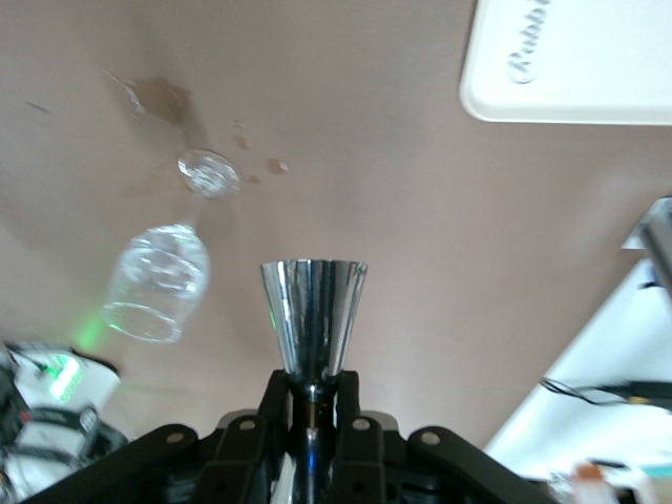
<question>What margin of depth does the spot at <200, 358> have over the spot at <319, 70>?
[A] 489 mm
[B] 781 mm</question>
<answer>[A]</answer>
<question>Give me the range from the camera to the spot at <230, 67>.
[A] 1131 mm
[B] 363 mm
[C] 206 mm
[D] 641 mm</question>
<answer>[B]</answer>
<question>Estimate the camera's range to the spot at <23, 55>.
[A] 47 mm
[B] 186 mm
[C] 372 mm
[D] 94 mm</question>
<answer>[C]</answer>
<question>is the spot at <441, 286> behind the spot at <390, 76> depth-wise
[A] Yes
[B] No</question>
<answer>[A]</answer>
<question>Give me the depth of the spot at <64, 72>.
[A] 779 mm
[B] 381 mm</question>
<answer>[B]</answer>
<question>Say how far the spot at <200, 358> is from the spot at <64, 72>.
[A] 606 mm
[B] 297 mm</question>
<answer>[A]</answer>
